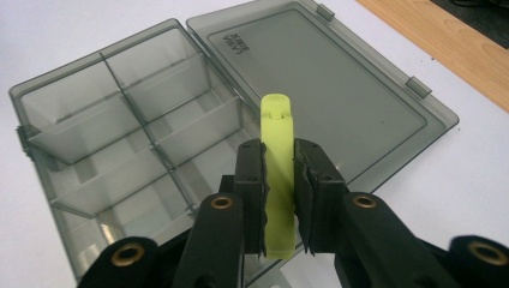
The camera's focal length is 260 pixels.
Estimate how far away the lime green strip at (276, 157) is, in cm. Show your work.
Actual span ≈ 5.7 cm
Endpoints: (276, 94), (278, 258)
Span in the image = √((278 - 276)² + (258 - 94)²) = 164 px
Depth = focal length · actual span / span in the image = 260 · 5.7 / 164 = 9.0 cm
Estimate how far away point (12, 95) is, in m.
0.177
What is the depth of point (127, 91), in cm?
17.8
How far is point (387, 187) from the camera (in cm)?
19.1
